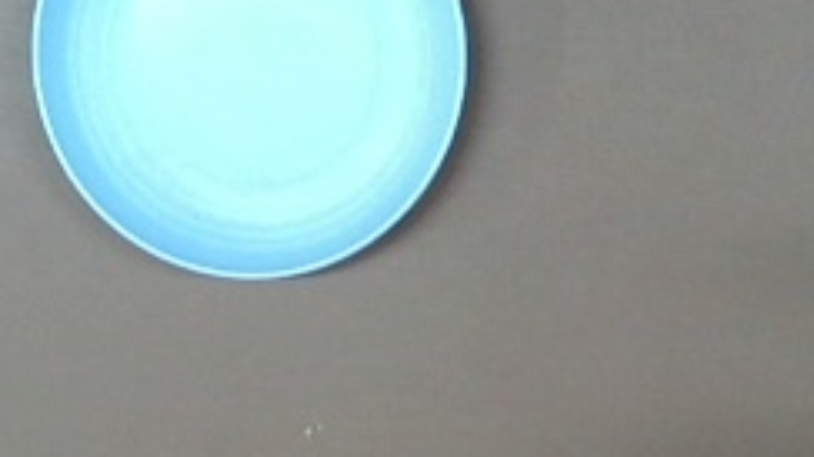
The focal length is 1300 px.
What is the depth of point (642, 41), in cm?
59.1
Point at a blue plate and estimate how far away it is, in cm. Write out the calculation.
Location: (248, 55)
Edges: (31, 55), (468, 55)
Size in pixels = 468 - 31 = 437 px
Real size ≈ 20.0 cm
Depth = focal length × real size / size in pixels = 1300 × 20.0 / 437 = 59.5 cm
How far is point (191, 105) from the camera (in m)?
0.609
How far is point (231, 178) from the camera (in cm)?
61.3
